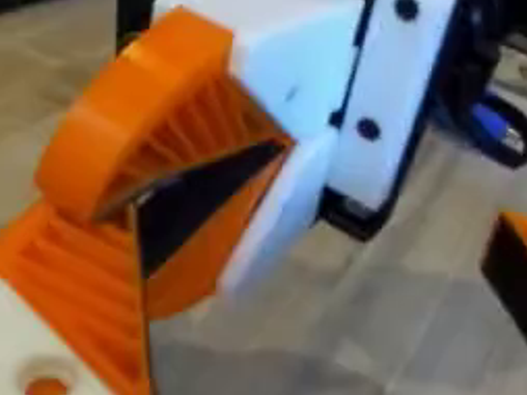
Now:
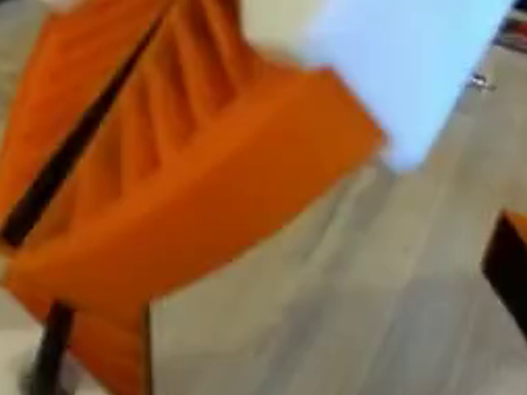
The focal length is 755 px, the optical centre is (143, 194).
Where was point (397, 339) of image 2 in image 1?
[416, 376]
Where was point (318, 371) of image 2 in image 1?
out of view
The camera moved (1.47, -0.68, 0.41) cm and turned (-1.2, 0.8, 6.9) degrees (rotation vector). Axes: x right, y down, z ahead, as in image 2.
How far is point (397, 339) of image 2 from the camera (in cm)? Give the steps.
Match in image 1: (416, 376)
Lens distortion: small
Without the rotation = (416, 376) rotated by (1.2, -0.8, -6.9) degrees = (422, 325)
Disparity in x = 422 - 397 = 25 px
Pixels from centre = 422 - 143 = 279 px
Depth = (focal length * move right - pixels from centre * move ahead) / disparity = (755 * 1.47 - 279 * 0.41) / 25 = (1109.85 - 114.39) / 25 = 995.46 / 25 = 39.8 cm
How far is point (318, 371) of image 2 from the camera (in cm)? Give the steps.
Match in image 1: out of view, so can't triangulate
Estimated depth ~ 38.1 cm
